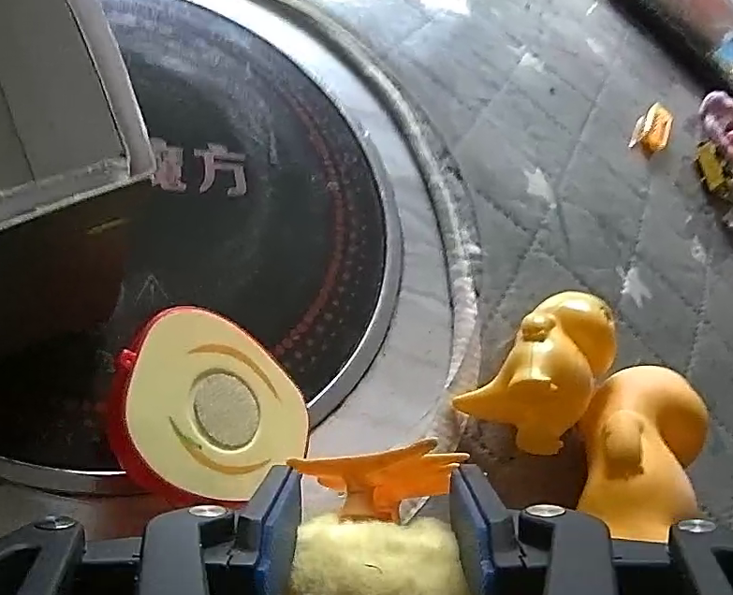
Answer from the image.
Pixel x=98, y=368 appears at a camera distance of 19.6cm.
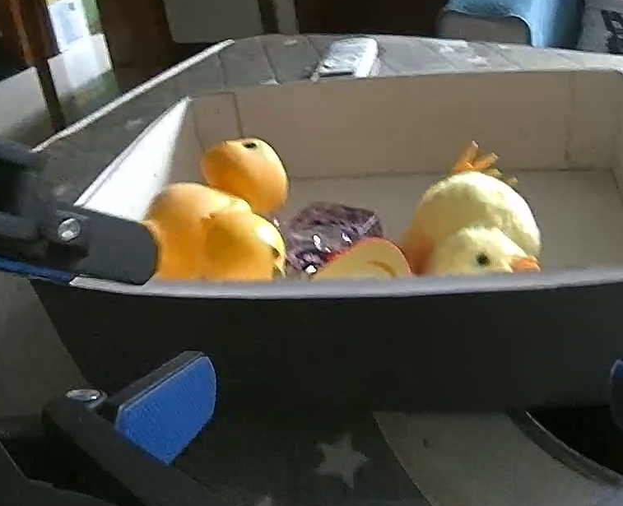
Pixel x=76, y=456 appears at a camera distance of 7.9cm.
